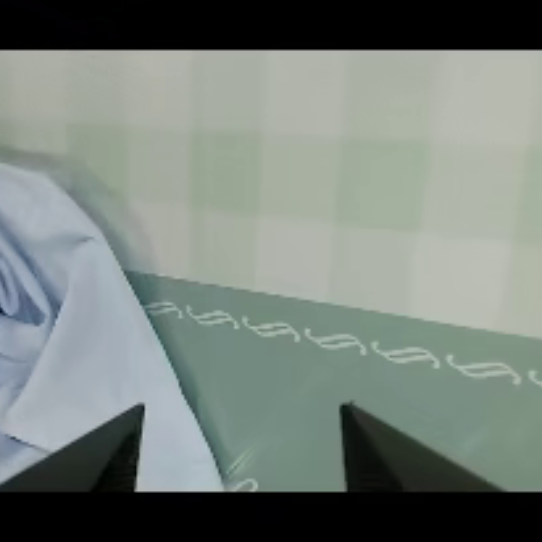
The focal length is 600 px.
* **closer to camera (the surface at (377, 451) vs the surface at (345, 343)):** The surface at (377, 451)
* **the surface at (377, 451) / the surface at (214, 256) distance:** 7.4 inches
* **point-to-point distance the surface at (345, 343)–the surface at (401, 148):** 3.9 inches
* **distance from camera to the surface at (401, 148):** 11.0 inches
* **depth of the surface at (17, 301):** 14.4 inches
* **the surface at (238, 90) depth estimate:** 12.0 inches
